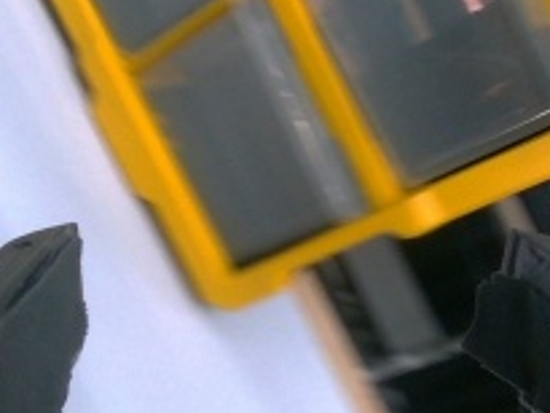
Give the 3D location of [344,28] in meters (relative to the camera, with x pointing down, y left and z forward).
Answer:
(-0.079, -0.030, 0.265)

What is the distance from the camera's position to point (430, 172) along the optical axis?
266mm

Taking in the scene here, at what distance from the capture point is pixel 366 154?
0.267 meters

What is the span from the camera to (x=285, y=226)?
11.48 inches

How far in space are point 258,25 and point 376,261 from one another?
5.342 ft

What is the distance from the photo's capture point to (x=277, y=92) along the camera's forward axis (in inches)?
10.56

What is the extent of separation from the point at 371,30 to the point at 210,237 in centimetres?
12.6

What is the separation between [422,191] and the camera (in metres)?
0.260

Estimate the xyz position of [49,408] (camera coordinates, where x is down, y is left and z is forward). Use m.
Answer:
(0.029, 0.032, 0.080)

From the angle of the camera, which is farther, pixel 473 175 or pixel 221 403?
pixel 221 403

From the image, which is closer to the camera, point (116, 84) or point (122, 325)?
point (122, 325)

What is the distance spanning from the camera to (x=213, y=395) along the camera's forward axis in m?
0.290

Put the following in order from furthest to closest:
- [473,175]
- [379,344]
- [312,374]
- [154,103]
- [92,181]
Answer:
[379,344]
[312,374]
[154,103]
[92,181]
[473,175]

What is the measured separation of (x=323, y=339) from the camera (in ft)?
1.472

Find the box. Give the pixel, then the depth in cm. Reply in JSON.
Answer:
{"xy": [414, 84], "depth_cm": 26.1}

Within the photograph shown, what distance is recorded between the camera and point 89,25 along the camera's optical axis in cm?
29.4

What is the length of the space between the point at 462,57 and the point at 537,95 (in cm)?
3.3

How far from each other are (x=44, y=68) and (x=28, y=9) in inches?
1.38
